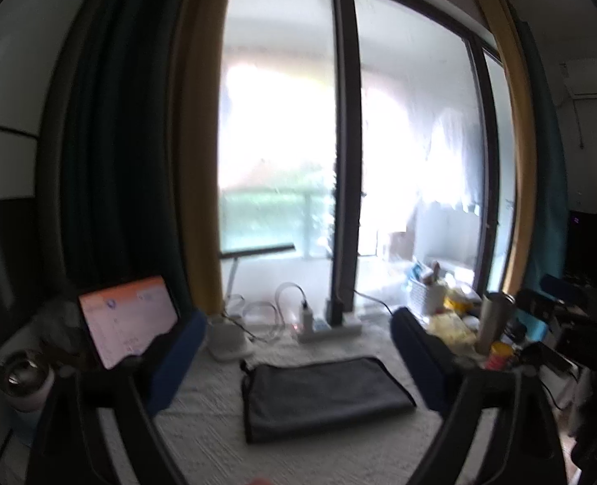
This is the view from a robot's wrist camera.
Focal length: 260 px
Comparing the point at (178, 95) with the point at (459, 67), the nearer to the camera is the point at (178, 95).
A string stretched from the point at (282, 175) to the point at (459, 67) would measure 1.121 m.
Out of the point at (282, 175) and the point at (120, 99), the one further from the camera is the point at (282, 175).
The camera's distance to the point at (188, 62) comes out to 0.454 m.
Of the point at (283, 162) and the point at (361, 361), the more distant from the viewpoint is the point at (283, 162).
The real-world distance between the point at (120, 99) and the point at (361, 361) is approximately 0.853 m.
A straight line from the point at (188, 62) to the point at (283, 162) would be 0.417 m long.
